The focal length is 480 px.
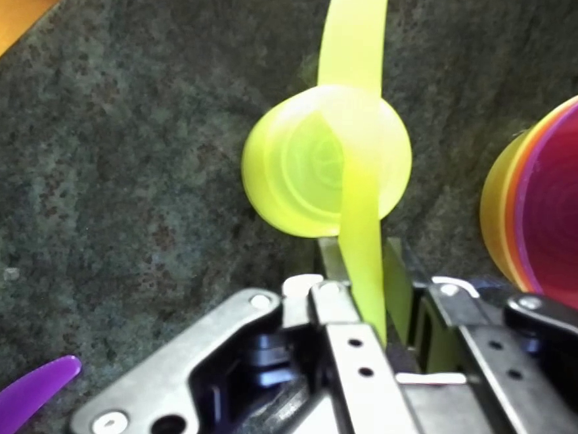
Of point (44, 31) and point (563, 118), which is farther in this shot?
point (44, 31)

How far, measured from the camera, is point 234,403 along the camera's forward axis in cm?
11.5

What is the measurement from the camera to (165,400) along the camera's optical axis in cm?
8.7

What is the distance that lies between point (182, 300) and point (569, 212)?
8.44 inches

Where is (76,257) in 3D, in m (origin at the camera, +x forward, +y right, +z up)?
(0.256, -0.114, -0.022)

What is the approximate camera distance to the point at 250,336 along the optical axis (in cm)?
11.0

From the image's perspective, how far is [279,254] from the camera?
0.265 m

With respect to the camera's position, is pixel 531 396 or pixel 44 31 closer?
pixel 531 396

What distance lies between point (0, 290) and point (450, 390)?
0.802 ft

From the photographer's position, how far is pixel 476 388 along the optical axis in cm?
9.1

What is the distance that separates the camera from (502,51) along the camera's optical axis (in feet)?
0.886

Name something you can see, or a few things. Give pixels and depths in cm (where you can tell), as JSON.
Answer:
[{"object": "purple spoon", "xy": [12, 404], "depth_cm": 25.5}, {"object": "yellow handle strip", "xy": [370, 268]}]

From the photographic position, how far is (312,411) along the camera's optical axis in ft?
0.289

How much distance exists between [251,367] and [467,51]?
22.4cm

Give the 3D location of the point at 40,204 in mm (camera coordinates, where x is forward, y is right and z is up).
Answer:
(252, -132, 6)

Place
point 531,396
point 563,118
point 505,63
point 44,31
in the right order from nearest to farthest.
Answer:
1. point 531,396
2. point 563,118
3. point 44,31
4. point 505,63

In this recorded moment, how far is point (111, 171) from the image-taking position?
0.836ft

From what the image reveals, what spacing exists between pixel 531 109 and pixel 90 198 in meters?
0.246
